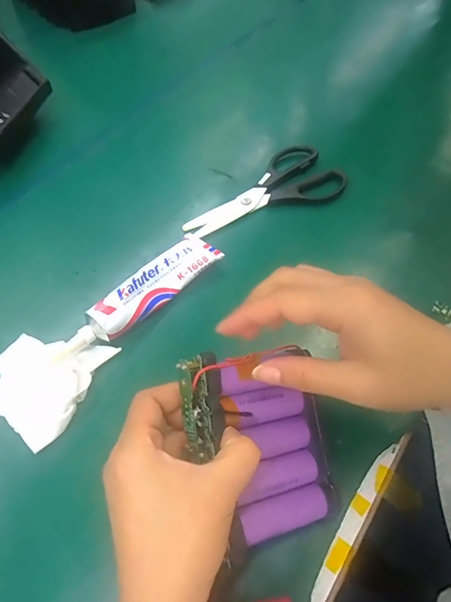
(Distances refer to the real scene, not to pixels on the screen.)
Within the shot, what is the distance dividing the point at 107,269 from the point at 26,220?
116 mm

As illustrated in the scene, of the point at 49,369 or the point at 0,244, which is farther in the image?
the point at 0,244

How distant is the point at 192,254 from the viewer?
1.212 ft

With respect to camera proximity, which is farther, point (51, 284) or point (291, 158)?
point (291, 158)

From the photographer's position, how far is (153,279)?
35.3 cm

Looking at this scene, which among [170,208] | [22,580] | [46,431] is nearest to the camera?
[22,580]

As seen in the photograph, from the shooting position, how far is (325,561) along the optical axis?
0.830ft

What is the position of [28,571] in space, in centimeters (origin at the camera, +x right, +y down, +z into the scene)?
(-12.8, 17.5, 25.4)

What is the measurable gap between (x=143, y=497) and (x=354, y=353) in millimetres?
129

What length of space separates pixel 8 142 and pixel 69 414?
1.123 ft

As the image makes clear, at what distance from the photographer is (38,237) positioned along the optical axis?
408 millimetres

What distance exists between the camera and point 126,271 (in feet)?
1.274

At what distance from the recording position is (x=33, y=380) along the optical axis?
0.308 meters

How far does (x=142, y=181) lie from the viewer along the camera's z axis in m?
0.453

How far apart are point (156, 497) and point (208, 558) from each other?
0.037 m

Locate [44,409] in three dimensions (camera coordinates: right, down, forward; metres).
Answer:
(-0.138, 0.082, 0.298)

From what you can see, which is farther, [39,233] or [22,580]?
[39,233]

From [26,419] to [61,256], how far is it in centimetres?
16.6

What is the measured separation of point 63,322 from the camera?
35.3 cm

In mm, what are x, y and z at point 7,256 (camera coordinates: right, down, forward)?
(-219, -45, 393)

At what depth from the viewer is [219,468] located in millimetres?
202

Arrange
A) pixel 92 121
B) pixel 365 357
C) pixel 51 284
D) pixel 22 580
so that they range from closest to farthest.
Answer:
pixel 365 357
pixel 22 580
pixel 51 284
pixel 92 121

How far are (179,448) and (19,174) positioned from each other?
1.287 feet
